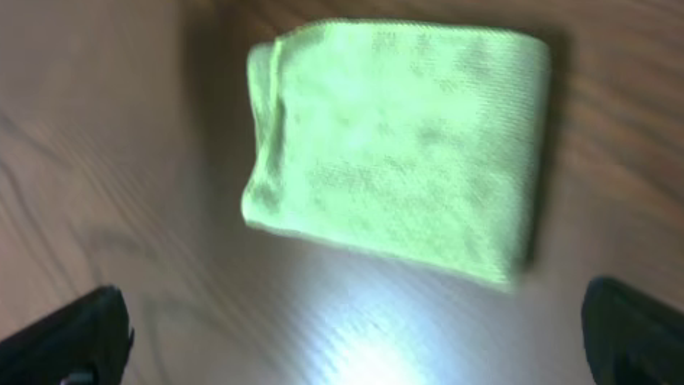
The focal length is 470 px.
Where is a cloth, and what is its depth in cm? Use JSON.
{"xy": [398, 104], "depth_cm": 22.4}
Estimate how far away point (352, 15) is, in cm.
29.8
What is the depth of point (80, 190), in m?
0.404
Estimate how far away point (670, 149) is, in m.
0.205
